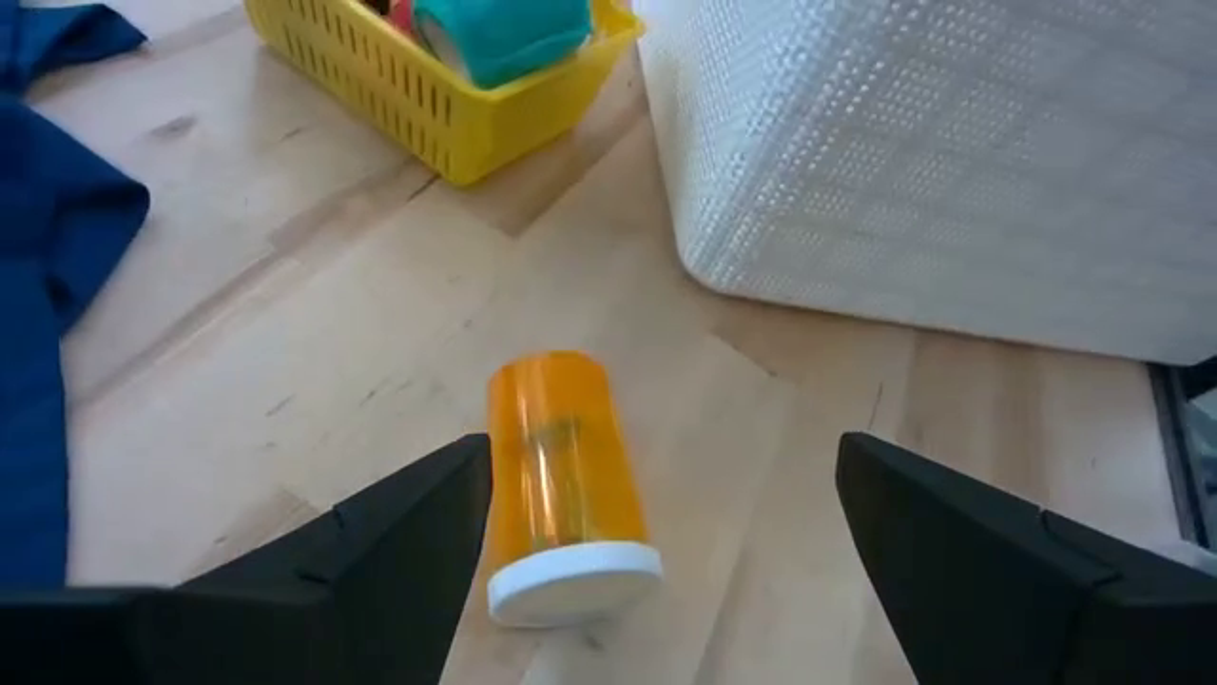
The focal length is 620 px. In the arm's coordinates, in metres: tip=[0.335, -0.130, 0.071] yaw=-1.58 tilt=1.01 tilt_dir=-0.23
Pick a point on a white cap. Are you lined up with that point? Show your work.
White cap: at (573, 581)
Going straight down, the gripper lands at: (592, 539)
Error right in the picture: about -0.003 m
Error up in the picture: about -0.008 m
Picture right, in the arm's axes = (cos(yaw), sin(yaw)) = (cos(-1.58), sin(-1.58)) = (-0.009, -1.000)
Picture up, in the arm's axes = (-sin(yaw), cos(yaw)) = (1.000, -0.009)
Move = error right * picture right + error up * picture up = -0.003 * (-0.009, -1.000) + (-0.008) * (1.000, -0.009) = (-0.008, 0.003) m
Target = tip + move = (0.335, -0.130) + (-0.008, 0.003) = (0.327, -0.127) m
Length of the move = sqrt((-0.008)^2 + 0.003^2) = 0.009 m
Lined up (within 0.02 m)? 0.009 < 0.02, so yes
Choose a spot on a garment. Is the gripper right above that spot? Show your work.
Garment: at (73, 206)
Going straight down, the gripper lands at: (592, 539)
Error right in the picture: about -0.160 m
Error up in the picture: about 0.099 m
Picture right, in the arm's axes = (cos(yaw), sin(yaw)) = (cos(-1.58), sin(-1.58)) = (-0.009, -1.000)
Picture up, in the arm's axes = (-sin(yaw), cos(yaw)) = (1.000, -0.009)
Move = error right * picture right + error up * picture up = -0.160 * (-0.009, -1.000) + 0.099 * (1.000, -0.009) = (0.100, 0.159) m
Target = tip + move = (0.335, -0.130) + (0.100, 0.159) = (0.435, 0.029) m
Length of the move = sqrt(0.100^2 + 0.159^2) = 0.188 m
Lined up (within 0.02 m)? 0.188 >= 0.02, so no
